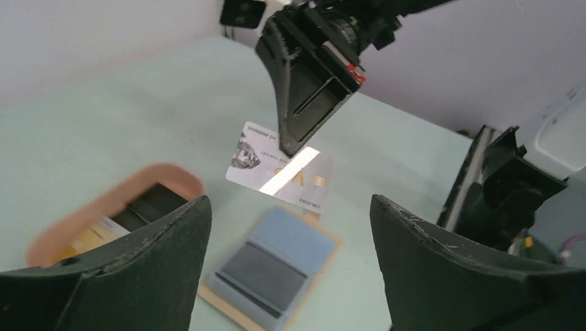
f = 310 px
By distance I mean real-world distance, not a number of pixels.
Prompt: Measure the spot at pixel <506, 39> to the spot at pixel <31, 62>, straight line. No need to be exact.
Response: 0.86 meters.

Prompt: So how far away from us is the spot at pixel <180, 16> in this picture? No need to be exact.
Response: 0.76 meters.

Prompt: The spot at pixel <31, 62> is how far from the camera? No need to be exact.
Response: 0.55 meters.

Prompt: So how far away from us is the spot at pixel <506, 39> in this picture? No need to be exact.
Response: 0.56 meters.

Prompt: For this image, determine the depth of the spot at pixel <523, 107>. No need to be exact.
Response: 0.60 meters.

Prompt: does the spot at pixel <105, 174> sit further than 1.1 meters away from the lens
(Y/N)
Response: N.

